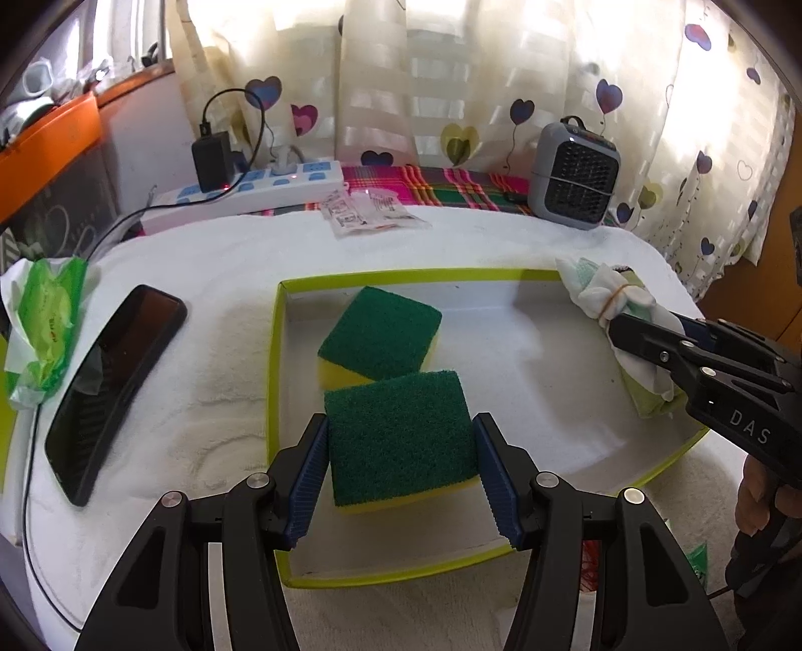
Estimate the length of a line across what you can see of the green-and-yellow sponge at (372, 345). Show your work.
Real span ≈ 4.8 cm
Opposite edges: (331, 332), (424, 363)
Span in the image = √((424 − 331)² + (363 − 332)²) = 98 px
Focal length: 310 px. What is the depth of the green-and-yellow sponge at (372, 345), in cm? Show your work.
Depth = focal length × real span / span in the image = 310 × 4.8 / 98 = 15.2 cm
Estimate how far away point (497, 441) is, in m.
0.095
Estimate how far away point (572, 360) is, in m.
0.191
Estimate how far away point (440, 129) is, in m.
0.359
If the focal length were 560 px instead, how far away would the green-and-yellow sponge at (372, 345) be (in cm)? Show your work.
Depth = focal length × real span / span in the image = 560 × 4.8 / 98 = 27.4 cm
